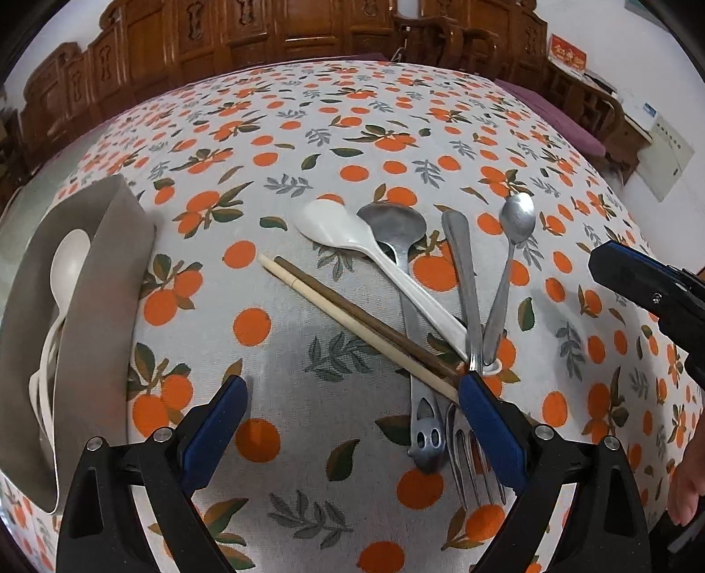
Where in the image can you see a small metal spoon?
[515, 219]

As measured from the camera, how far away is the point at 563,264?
166 millimetres

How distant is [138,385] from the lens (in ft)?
0.37

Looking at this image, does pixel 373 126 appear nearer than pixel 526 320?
No

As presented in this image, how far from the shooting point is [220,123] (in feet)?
0.85

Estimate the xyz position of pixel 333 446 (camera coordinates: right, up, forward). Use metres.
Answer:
(-0.008, -0.070, 0.106)

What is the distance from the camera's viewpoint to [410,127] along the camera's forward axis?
252 millimetres

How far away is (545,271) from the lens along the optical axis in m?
0.16

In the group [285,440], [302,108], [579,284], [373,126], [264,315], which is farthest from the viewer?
[302,108]

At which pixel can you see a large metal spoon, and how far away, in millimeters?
(392, 223), 170 millimeters

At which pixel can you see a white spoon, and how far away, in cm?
[380,259], 14.2 cm

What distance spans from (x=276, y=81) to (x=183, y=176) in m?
0.27

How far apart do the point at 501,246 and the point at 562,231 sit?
0.277 ft

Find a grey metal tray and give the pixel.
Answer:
(98, 282)

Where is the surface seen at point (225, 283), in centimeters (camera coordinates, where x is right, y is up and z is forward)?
(-7.3, 0.2, 14.7)

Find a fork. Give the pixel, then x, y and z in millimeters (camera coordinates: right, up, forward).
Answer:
(470, 447), at (56, -75, 105)

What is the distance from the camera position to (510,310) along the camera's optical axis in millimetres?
144

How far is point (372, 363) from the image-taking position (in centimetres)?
12.7

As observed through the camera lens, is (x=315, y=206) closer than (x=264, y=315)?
No

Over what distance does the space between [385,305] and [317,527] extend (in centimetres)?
11.5

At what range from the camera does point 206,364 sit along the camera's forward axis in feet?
0.40

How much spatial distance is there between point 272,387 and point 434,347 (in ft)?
0.27
